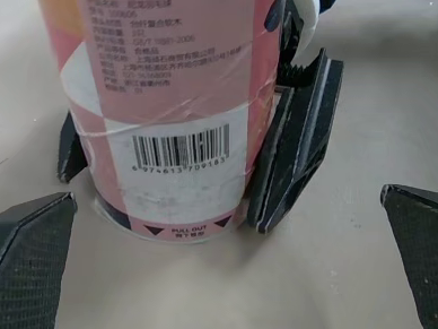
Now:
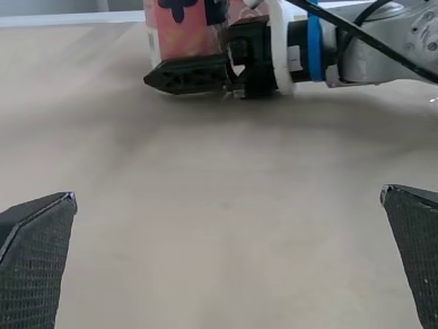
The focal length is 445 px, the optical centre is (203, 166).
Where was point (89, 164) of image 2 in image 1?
hidden
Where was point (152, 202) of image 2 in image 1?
hidden
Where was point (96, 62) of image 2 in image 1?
out of view
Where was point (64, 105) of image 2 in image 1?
out of view
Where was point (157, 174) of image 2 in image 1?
hidden
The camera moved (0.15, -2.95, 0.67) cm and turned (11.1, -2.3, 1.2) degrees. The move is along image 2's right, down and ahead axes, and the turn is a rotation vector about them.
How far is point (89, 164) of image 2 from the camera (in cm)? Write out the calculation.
In image 1: hidden, so can't triangulate
Depth by eye: about 31.1 cm
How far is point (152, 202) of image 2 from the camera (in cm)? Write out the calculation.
In image 1: hidden, so can't triangulate
Depth by eye: about 26.2 cm
